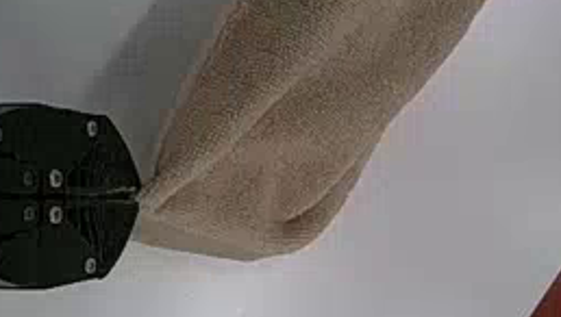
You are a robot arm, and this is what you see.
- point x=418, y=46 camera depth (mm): 279
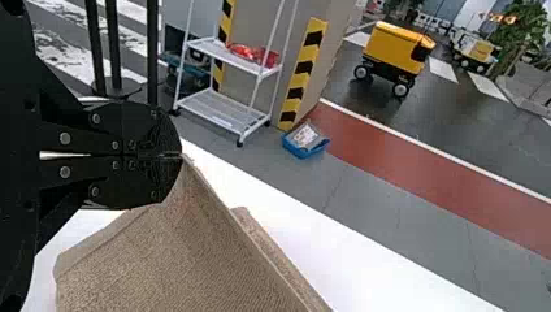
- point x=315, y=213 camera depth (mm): 345
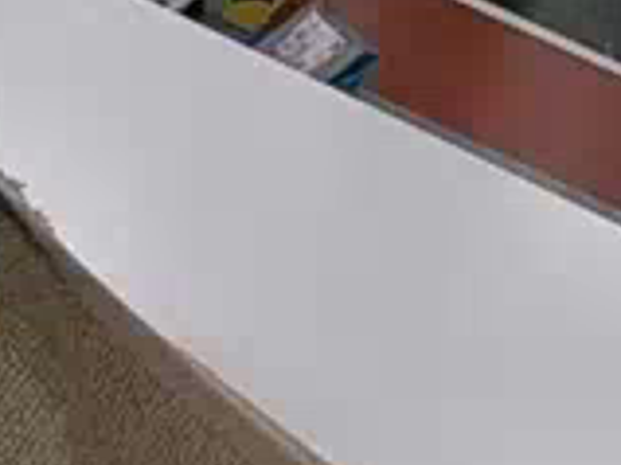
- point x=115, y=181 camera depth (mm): 335
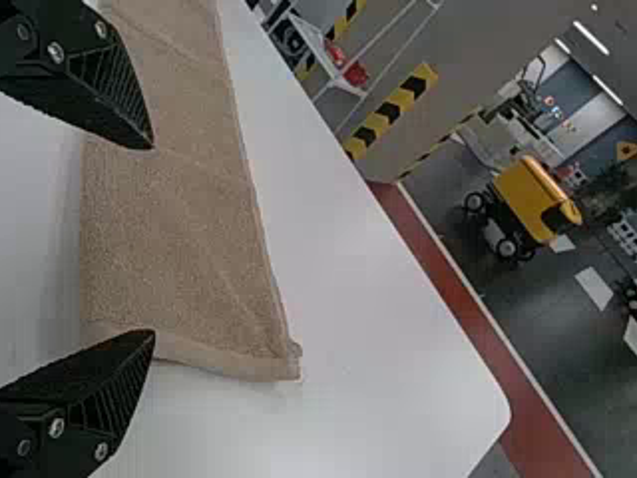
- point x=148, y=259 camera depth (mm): 305
